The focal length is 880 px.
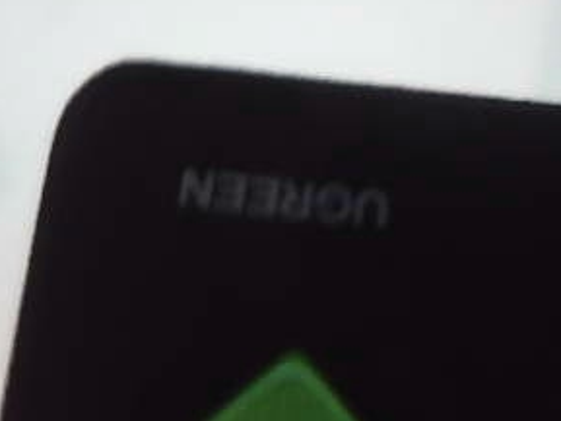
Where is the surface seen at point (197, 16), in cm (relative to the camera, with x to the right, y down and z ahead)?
(-1.5, -3.5, 16.1)

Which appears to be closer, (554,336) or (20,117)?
(554,336)

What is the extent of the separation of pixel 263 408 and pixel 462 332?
0.039 meters

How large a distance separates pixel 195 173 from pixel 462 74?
0.050 meters

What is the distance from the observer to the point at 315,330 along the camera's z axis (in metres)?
0.142

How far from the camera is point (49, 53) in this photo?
0.532 ft

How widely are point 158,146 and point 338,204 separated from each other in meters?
0.033

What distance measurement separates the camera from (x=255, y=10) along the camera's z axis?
0.525ft

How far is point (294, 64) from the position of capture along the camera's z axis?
15.7 centimetres

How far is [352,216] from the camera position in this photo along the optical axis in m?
0.146

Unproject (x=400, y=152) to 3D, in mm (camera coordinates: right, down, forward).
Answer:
(20, -10, 148)

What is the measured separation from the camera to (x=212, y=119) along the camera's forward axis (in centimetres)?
15.3

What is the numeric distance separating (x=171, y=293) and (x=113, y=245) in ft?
0.043

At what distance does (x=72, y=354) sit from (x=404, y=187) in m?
0.061

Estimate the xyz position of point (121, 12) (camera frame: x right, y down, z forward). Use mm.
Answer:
(-29, -36, 163)

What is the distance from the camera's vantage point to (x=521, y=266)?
141 millimetres

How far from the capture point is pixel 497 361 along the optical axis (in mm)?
138

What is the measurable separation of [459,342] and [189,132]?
5.8 cm

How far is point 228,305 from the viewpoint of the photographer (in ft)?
0.475
